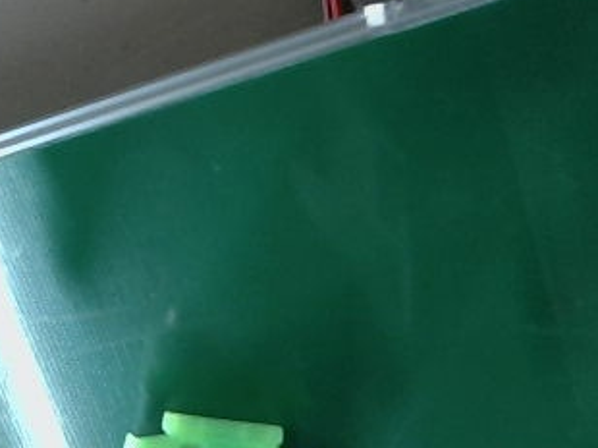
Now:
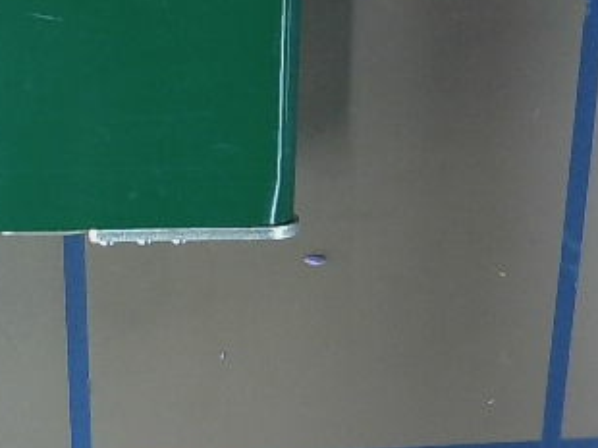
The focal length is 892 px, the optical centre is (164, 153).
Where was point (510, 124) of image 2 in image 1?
out of view
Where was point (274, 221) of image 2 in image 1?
out of view
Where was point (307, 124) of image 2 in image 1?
out of view
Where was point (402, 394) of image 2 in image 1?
out of view
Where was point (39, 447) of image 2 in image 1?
out of view
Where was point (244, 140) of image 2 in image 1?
out of view
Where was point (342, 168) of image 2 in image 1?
out of view
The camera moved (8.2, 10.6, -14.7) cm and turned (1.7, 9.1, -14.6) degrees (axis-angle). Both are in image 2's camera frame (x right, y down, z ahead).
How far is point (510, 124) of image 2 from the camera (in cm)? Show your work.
Same point in image 1: out of view, so can't triangulate
Depth by eye ≈ 41.2 cm
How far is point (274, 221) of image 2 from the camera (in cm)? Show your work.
Same point in image 1: out of view, so can't triangulate
Depth by eye ≈ 34.0 cm
